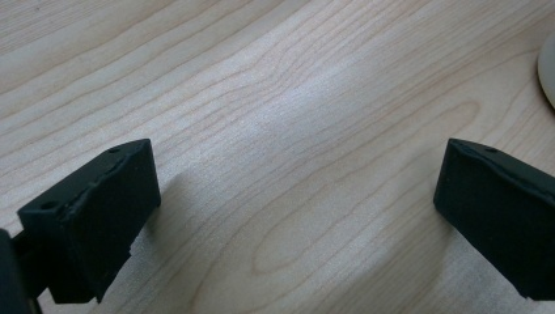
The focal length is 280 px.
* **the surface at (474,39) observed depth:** 12.2 cm.
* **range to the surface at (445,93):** 11.1 cm.
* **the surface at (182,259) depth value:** 8.7 cm.
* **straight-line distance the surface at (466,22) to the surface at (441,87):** 4.0 cm.
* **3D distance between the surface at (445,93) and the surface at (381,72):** 2.6 cm.
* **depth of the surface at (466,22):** 12.5 cm.
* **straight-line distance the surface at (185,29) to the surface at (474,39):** 12.5 cm.
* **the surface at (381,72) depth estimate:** 11.4 cm.
